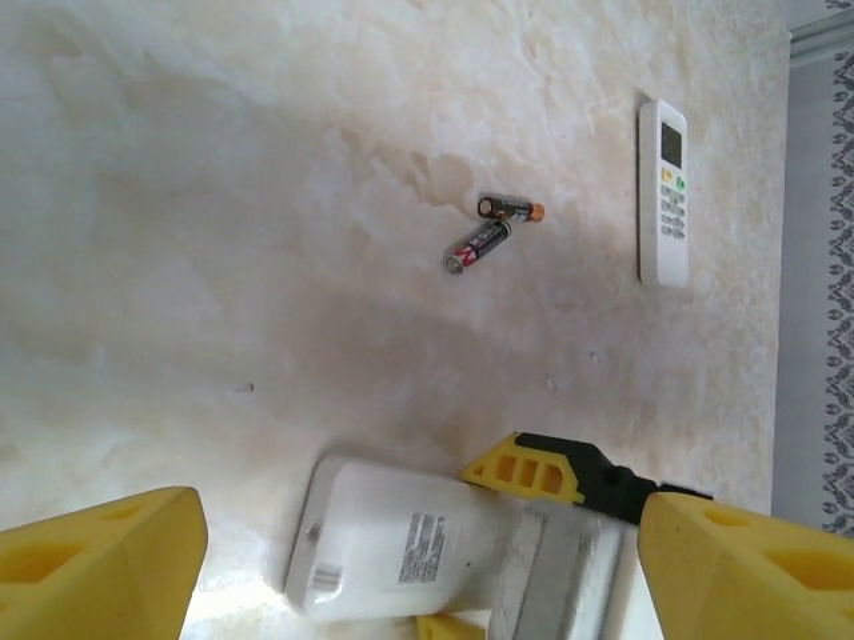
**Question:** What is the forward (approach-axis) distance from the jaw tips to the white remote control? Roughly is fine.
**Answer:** 0.29 m

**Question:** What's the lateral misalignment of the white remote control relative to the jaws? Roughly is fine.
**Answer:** right 0.17 m

